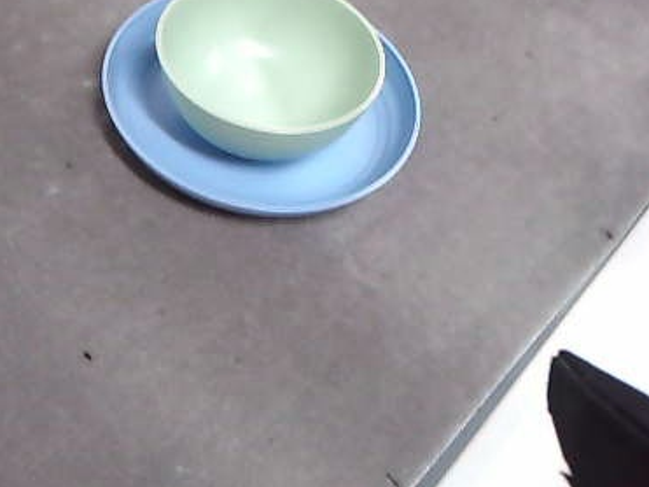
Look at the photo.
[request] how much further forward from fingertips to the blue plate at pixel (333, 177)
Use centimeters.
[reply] 34.6cm
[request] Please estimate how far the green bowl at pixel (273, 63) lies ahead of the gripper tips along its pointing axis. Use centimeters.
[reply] 41.5cm
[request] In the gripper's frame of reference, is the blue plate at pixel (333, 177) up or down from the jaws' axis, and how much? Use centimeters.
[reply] Down 9.2cm
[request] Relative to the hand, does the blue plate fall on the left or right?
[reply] Right
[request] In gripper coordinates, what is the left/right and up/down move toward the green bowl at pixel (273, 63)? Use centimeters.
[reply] Right 0.9cm, then down 3.6cm
